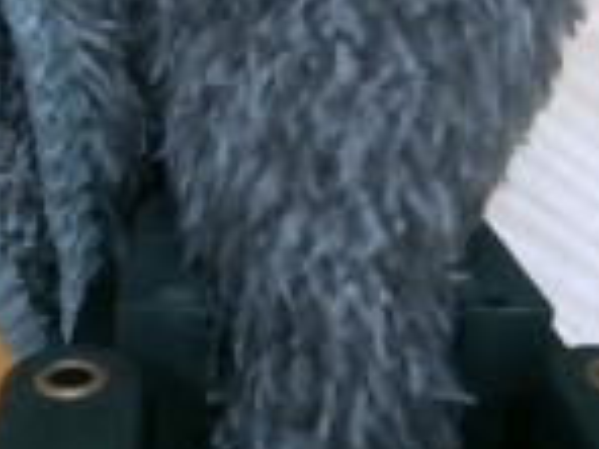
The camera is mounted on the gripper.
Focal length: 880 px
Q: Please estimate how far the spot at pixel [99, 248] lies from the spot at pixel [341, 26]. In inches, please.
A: 1.3
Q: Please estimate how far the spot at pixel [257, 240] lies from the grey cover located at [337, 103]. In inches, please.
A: 0.5
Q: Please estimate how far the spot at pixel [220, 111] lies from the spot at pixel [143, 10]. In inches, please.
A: 0.7
